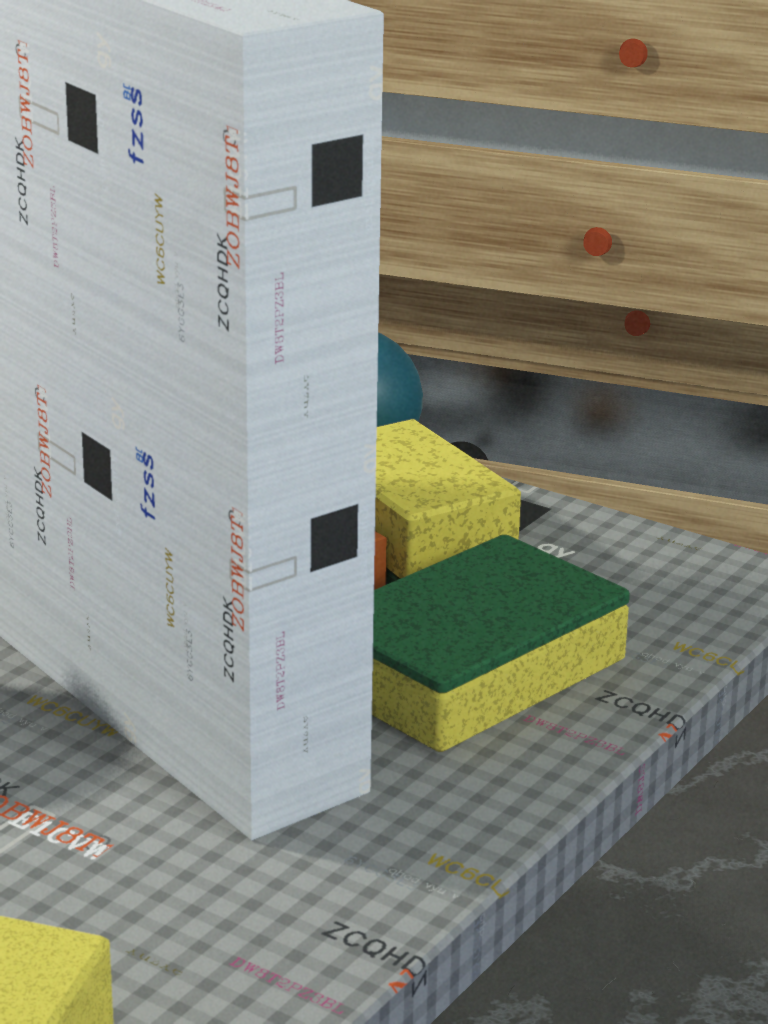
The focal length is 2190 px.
distance from camera to the sponge at (488, 638) (cm):
83.2
distance camera to the surface at (166, 758) (cm):
80.0
depth of the surface at (272, 242) (cm):
67.5
range offset the surface at (458, 700) behind the surface at (211, 366) (cm):
10.9
depth at the surface at (136, 450) (cm):
75.8
range to the surface at (263, 357) (cm):
68.9
lens-to-surface at (482, 303) distance (cm):
240.5
